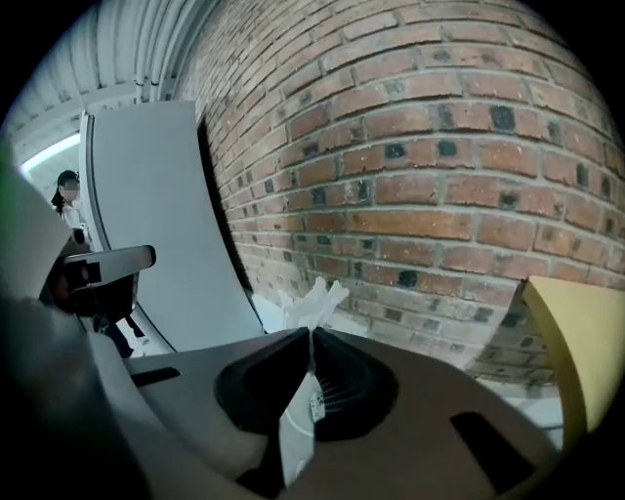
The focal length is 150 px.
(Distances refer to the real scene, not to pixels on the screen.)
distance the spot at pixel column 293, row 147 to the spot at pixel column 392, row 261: 34.5 cm
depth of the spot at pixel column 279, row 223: 45.0 cm
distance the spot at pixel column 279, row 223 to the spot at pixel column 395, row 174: 34.1 cm
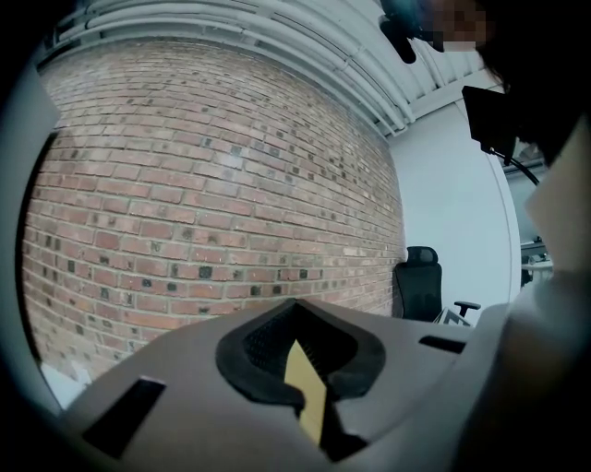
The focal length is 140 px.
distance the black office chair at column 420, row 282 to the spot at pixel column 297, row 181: 130.0 cm
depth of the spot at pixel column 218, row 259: 42.3 cm
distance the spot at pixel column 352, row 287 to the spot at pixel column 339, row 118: 127.4 cm
